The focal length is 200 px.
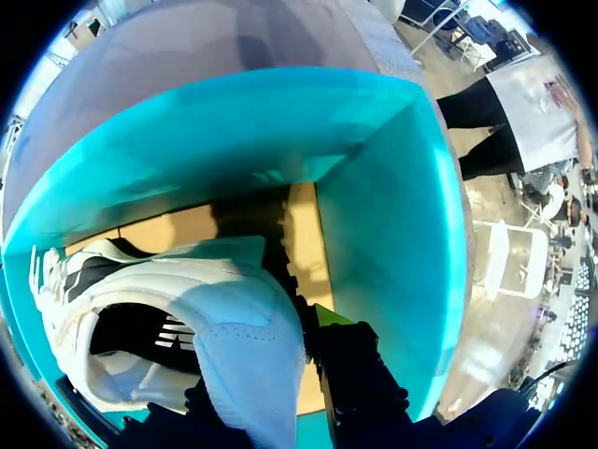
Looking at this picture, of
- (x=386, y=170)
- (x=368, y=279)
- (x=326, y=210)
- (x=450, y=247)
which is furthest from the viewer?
(x=326, y=210)

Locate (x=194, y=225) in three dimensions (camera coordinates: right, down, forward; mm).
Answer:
(-92, -3, 161)

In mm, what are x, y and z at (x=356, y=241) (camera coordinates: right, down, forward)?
(38, 8, 123)

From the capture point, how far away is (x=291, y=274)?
0.18 meters

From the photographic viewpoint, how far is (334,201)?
0.14m

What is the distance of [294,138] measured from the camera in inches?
3.15

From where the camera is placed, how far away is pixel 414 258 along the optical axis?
7.5cm

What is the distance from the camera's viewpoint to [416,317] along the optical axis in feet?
0.25

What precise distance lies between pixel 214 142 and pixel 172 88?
0.20 meters

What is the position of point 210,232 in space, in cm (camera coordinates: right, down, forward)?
(-7.7, 0.3, 16.4)

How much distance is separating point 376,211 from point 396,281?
0.123 feet

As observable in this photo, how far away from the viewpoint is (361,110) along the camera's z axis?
0.197 feet

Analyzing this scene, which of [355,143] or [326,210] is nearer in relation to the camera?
[355,143]

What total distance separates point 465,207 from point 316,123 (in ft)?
0.97

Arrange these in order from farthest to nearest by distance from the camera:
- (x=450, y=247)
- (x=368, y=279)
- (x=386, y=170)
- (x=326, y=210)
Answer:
(x=326, y=210)
(x=368, y=279)
(x=386, y=170)
(x=450, y=247)

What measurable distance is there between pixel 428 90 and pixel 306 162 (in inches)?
12.03

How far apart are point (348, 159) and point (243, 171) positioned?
63 mm

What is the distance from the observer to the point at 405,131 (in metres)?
0.06

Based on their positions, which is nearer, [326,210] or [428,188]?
[428,188]

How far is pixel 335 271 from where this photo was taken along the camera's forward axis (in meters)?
0.17

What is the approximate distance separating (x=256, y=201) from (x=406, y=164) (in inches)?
5.14

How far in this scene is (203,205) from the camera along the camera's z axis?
0.534 ft

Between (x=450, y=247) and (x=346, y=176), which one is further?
(x=346, y=176)
